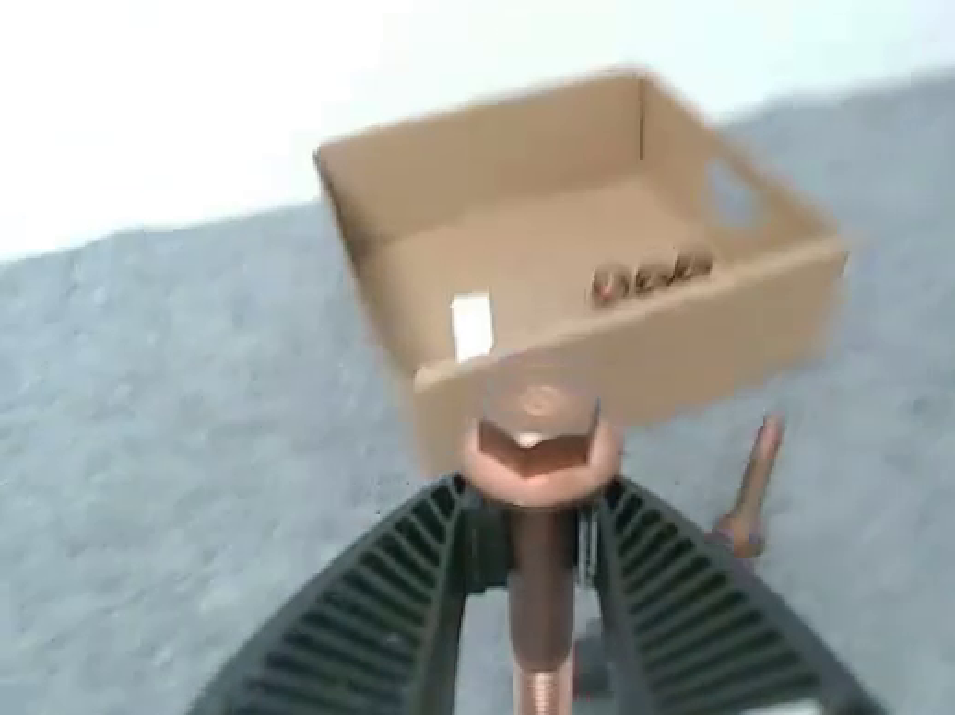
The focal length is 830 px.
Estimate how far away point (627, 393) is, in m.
0.348
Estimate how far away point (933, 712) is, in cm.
27.6
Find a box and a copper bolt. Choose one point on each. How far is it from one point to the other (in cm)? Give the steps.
Box: at (495, 203), depth ≈ 48.4 cm
Copper bolt: at (740, 529), depth ≈ 30.9 cm
Offset in the image plane ≈ 18.6 cm
Depth offset = 48.4 - 30.9 = 17.5 cm
Total distance = √(offset in the image plane² + depth offset²) = √(18.6² + 17.5²) = 25.5 cm
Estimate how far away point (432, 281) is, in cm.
44.1
